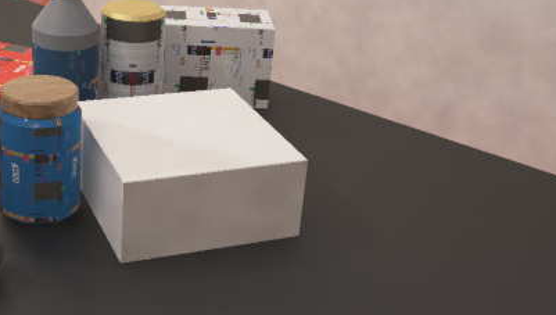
**Question:** how far is it the jar at (39, 149) to the surface at (107, 85)
Measure in inches. Just the number.
**Answer:** 8.7

**Question:** Can you tell how far the jar at (39, 149) is from the camera? Measure in inches. Just the number.
**Answer:** 27.7

**Question:** How far away does the surface at (85, 18) sit from the point where this was shot? Measure in inches. Just the number.
**Answer:** 34.1

**Question:** Please give distance of the surface at (42, 117) from the surface at (196, 275). Measure in inches. Just the number.
**Answer:** 6.8

